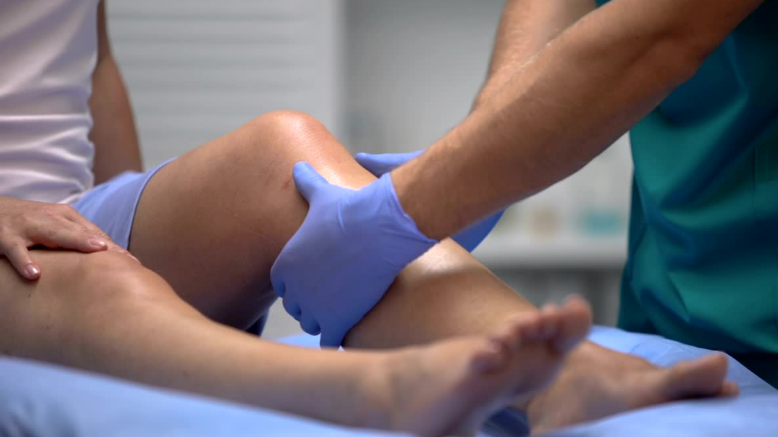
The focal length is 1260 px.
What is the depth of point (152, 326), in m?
1.096
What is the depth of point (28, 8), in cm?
153.9
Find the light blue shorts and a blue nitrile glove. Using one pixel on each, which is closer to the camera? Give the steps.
Light blue shorts: at (123, 209), depth ≈ 139.9 cm
Blue nitrile glove: at (343, 253), depth ≈ 122.2 cm
Depths: 122.2 < 139.9
Closer: blue nitrile glove
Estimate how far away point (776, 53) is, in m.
1.323
